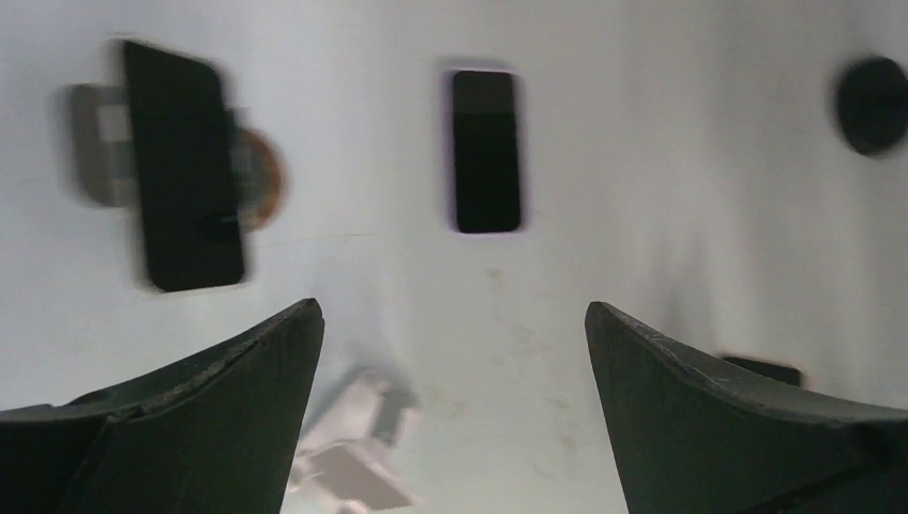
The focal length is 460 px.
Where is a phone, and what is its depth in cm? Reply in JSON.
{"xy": [483, 120], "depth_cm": 41.7}
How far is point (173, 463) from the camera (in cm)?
7.4
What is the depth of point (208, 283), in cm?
28.0
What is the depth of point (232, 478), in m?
0.092
